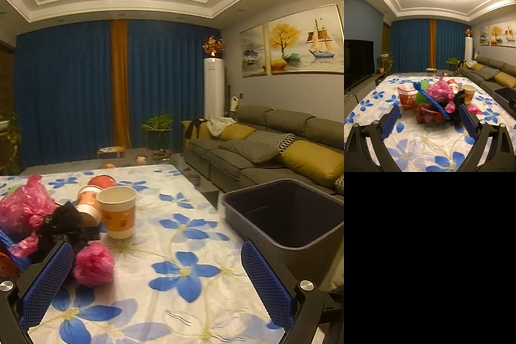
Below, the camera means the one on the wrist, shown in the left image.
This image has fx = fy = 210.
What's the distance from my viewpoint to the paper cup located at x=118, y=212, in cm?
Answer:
33.6 cm.
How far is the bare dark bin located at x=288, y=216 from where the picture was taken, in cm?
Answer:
44.2 cm.
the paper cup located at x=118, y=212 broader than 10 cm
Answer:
Nope.
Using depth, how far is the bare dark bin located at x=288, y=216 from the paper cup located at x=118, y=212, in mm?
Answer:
414 mm.
